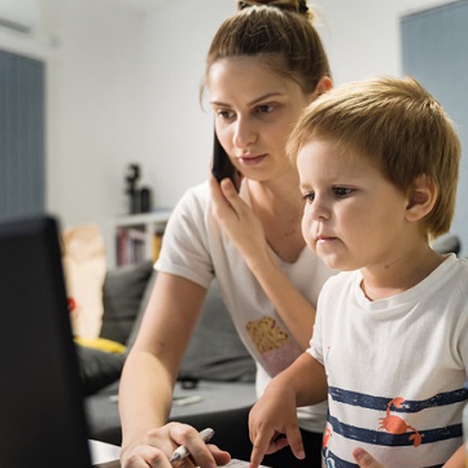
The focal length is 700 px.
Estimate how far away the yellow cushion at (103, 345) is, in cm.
258.6
